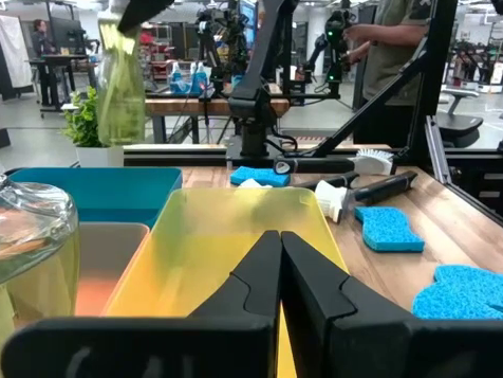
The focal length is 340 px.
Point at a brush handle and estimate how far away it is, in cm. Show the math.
Location: (286, 165)
Edges: (274, 166), (354, 166)
Size in pixels = 354 - 274 = 80 px
True size ≈ 17.9 cm
Depth = focal length · true size / size in pixels = 340 · 17.9 / 80 = 76.1 cm
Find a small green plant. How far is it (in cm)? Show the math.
Location: (79, 130)
Edges: (76, 92), (84, 146)
Size in pixels = √((84 - 76)² + (146 - 92)²) = 55 px
True size ≈ 11.3 cm
Depth = focal length · true size / size in pixels = 340 · 11.3 / 55 = 69.9 cm
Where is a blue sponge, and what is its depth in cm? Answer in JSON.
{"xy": [472, 293], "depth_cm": 35.3}
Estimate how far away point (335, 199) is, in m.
0.523
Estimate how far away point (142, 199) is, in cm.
54.5
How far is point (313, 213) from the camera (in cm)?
44.7
